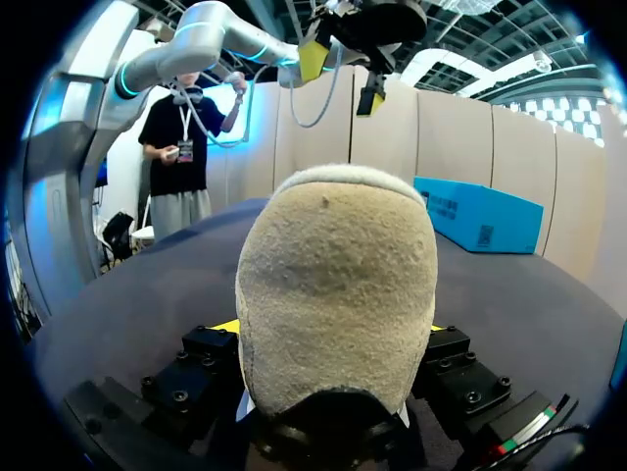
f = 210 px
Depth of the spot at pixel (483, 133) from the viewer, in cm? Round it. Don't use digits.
One hundred thirty-five centimetres
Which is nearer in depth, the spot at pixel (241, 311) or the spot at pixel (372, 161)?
The spot at pixel (241, 311)
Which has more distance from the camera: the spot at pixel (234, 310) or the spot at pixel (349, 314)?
The spot at pixel (234, 310)
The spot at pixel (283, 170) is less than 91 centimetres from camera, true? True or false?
False
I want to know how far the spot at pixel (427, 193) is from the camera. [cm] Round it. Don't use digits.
Fifty-six centimetres
